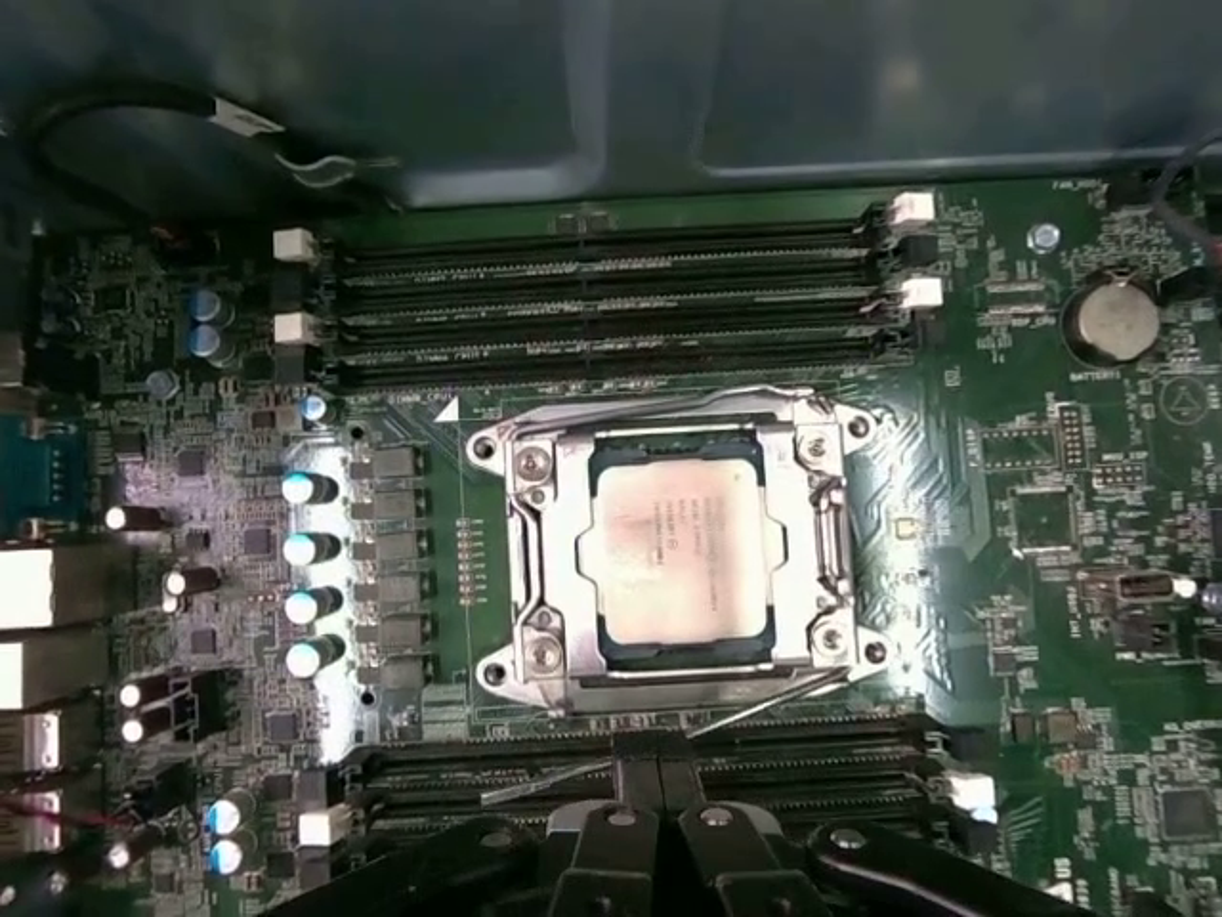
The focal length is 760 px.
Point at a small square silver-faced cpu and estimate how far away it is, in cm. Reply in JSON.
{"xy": [680, 545], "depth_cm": 18.1}
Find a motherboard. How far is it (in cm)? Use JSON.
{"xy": [468, 495], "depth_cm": 19.0}
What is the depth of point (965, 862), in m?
0.099
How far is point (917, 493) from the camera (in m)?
0.190
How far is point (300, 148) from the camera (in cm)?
16.7
